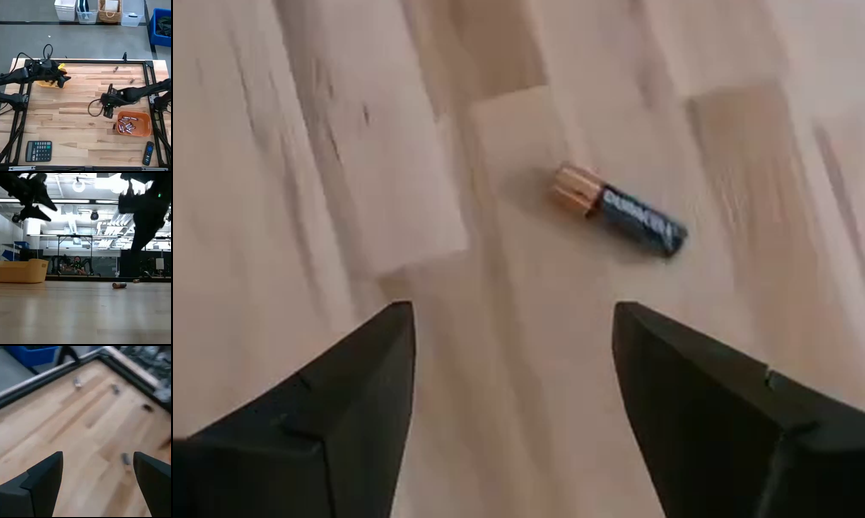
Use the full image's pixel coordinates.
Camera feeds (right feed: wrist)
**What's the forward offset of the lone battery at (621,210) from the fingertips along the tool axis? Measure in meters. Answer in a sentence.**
The forward offset of the lone battery at (621,210) from the gripper's fingertips along the approach axis is 0.090 meters.

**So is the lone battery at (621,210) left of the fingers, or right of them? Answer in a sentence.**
The lone battery at (621,210) is positioned to the gripper's right.

